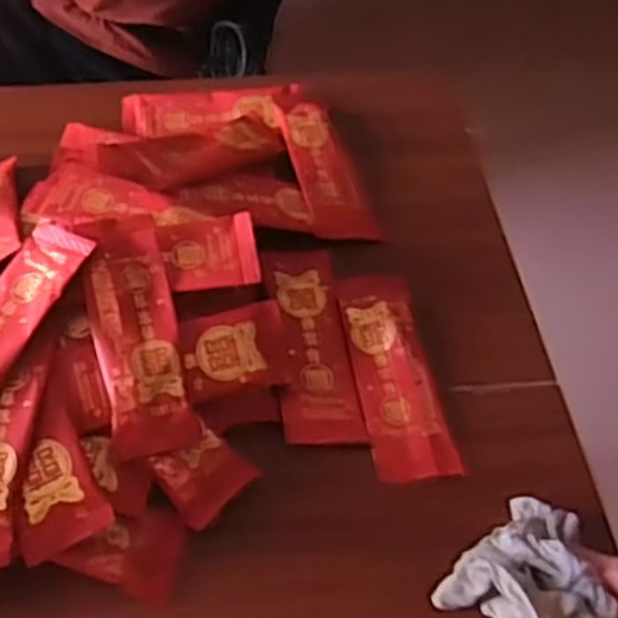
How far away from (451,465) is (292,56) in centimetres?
140.7

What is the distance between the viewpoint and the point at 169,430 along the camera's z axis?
18.55 inches

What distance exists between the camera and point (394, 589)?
1.547 feet

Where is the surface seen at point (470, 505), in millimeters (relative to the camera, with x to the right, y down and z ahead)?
(86, 105, 499)

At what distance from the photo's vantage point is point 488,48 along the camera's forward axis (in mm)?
1896

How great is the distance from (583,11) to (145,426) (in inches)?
64.40

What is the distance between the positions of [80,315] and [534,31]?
162.4 cm

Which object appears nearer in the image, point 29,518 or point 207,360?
point 29,518

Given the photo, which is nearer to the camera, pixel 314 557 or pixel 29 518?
pixel 29 518

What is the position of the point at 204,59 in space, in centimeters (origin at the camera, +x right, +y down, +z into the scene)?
(-10.8, -25.9, 86.1)

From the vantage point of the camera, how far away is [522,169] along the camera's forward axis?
83.39 inches

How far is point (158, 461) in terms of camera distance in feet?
1.553

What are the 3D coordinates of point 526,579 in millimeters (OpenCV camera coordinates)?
(101, 126, 440)

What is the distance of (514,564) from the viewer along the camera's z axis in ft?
1.474

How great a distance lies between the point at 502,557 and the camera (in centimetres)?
45.3

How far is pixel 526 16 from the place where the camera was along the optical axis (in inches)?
72.94

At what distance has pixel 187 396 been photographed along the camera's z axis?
483 mm

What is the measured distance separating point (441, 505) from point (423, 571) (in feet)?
0.126

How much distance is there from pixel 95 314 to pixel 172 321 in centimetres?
4.4

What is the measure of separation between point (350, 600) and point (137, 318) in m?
0.185

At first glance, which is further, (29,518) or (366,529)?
(366,529)
